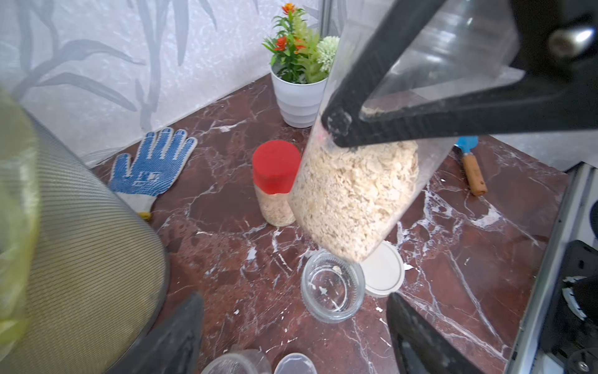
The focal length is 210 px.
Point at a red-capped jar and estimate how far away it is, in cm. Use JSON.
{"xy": [277, 156], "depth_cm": 27.9}
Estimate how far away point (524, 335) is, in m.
0.285
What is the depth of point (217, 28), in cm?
49.3
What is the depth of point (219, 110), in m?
0.532
